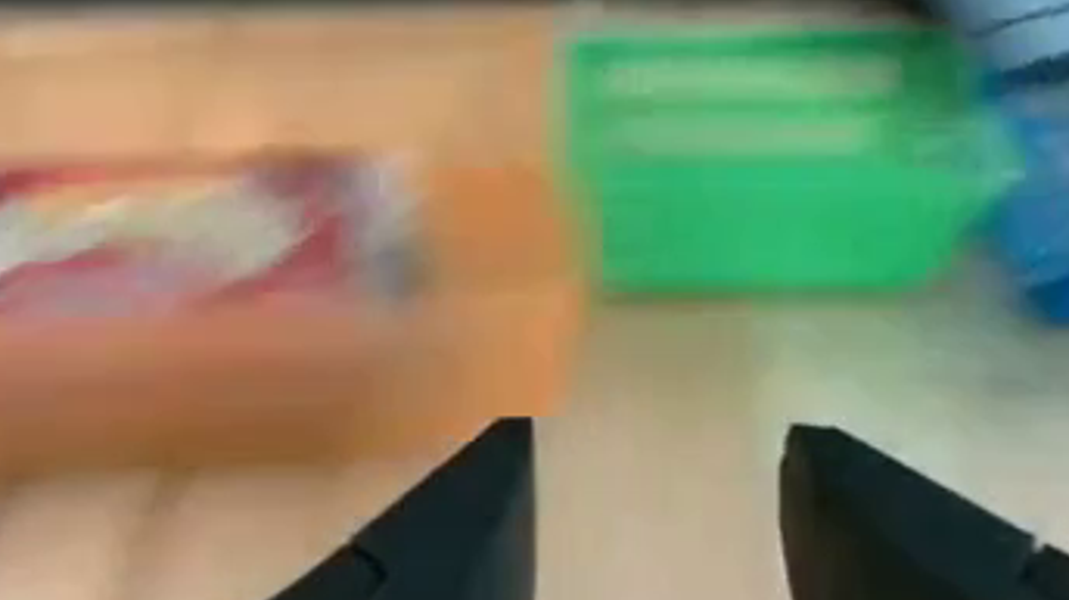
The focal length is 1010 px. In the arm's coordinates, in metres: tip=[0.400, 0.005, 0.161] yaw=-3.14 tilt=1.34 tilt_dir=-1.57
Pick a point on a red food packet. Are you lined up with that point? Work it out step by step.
Red food packet: pixel (38, 244)
Spot straight below the gripper: below the image
Offset right in the image ~ -0.183 m
Offset up in the image ~ 0.200 m
Image right, in the arm's axes = (cos(yaw), sin(yaw)) = (cos(-3.14), sin(-3.14)) = (-1.000, -0.002)
Image up, in the arm's axes = (-sin(yaw), cos(yaw)) = (0.002, -1.000)
Move = offset right * image right + offset up * image up = -0.183 * (-1.000, -0.002) + 0.200 * (0.002, -1.000) = (0.183, -0.200) m
New position = tip + move = (0.400, 0.005) + (0.183, -0.200) = (0.583, -0.195) m
Length of the move = sqrt(0.183**2 + (-0.200)**2) = 0.271 m
Lined up (within 0.02 m)? 0.271 >= 0.02, so no
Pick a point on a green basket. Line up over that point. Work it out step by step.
Green basket: pixel (710, 125)
Spot straight below the gripper: below the image
Offset right in the image ~ 0.055 m
Offset up in the image ~ 0.315 m
Image right, in the arm's axes = (cos(yaw), sin(yaw)) = (cos(-3.14), sin(-3.14)) = (-1.000, -0.002)
Image up, in the arm's axes = (-sin(yaw), cos(yaw)) = (0.002, -1.000)
Move = offset right * image right + offset up * image up = 0.055 * (-1.000, -0.002) + 0.315 * (0.002, -1.000) = (-0.054, -0.315) m
New position = tip + move = (0.400, 0.005) + (-0.054, -0.315) = (0.346, -0.310) m
Length of the move = sqrt((-0.054)**2 + (-0.315)**2) = 0.320 m
Lined up to begin with (within 0.02 m)? 0.320 >= 0.02, so no
